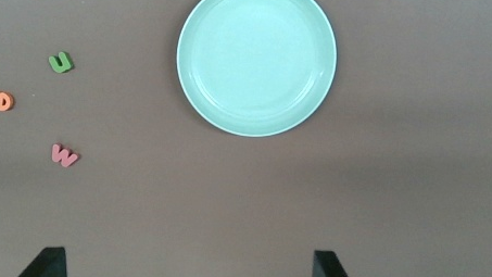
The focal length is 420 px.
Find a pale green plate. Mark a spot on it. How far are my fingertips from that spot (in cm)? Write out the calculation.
Where the fingertips would meet: at (193, 260), depth: about 16.4 cm
Pale green plate: at (255, 58), depth: about 54.3 cm
Ahead = object depth - fingertip depth = 54.3 - 16.4 = 37.9 cm
Right of the fingertips: about 5.6 cm
Down from the fingertips: about -12.3 cm
Distance = sqrt(ahead^2 + right^2 + down^2) = sqrt(37.9^2 + 5.6^2 + (-12.3)^2) = 40.2 cm
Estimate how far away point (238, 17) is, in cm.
53.1
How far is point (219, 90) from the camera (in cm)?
55.1
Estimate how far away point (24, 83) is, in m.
0.554
